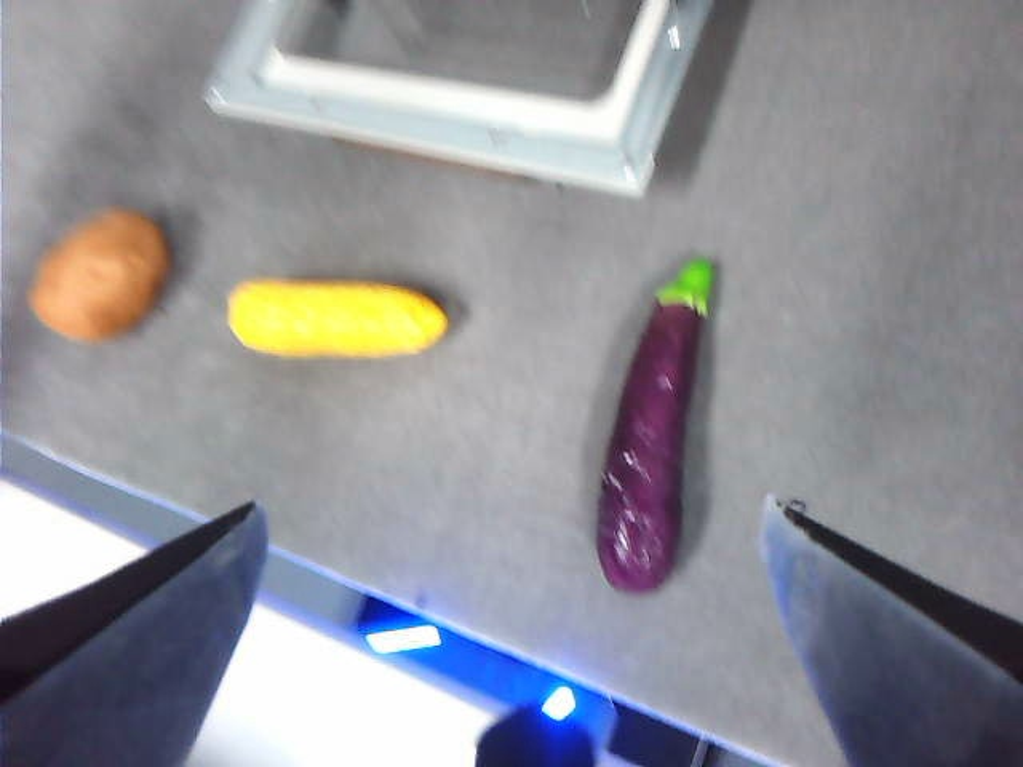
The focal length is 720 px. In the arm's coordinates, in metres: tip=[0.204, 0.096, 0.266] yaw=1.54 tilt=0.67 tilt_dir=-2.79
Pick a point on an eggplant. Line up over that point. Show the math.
Eggplant: pixel (641, 488)
Going straight down, the gripper lands at: (657, 560)
Offset right in the picture ≈ -0.006 m
Offset up in the picture ≈ 0.033 m
Picture right, in the arm's axes = (cos(yaw), sin(yaw)) = (cos(1.54), sin(1.54)) = (0.031, 1.000)
Picture up, in the arm's axes = (-sin(yaw), cos(yaw)) = (-1.000, 0.031)
Move = offset right · picture right + offset up · picture up = -0.006 · (0.031, 1.000) + 0.033 · (-1.000, 0.031) = (-0.033, -0.005) m
New position = tip + move = (0.204, 0.096) + (-0.033, -0.005) = (0.171, 0.091) m
Length of the move = √((-0.033)² + (-0.005)²) = 0.033 m
Lined up before the move (within 0.02 m)? 0.033 ≥ 0.02, so no
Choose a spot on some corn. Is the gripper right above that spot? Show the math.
Corn: pixel (285, 318)
Going straight down, the gripper lands at: (657, 560)
Offset right in the picture ≈ -0.203 m
Offset up in the picture ≈ 0.129 m
Picture right, in the arm's axes = (cos(yaw), sin(yaw)) = (cos(1.54), sin(1.54)) = (0.031, 1.000)
Picture up, in the arm's axes = (-sin(yaw), cos(yaw)) = (-1.000, 0.031)
Move = offset right · picture right + offset up · picture up = -0.203 · (0.031, 1.000) + 0.129 · (-1.000, 0.031) = (-0.135, -0.199) m
New position = tip + move = (0.204, 0.096) + (-0.135, -0.199) = (0.069, -0.103) m
Length of the move = √((-0.135)² + (-0.199)²) = 0.240 m
Lined up (within 0.02 m)? 0.240 ≥ 0.02, so no
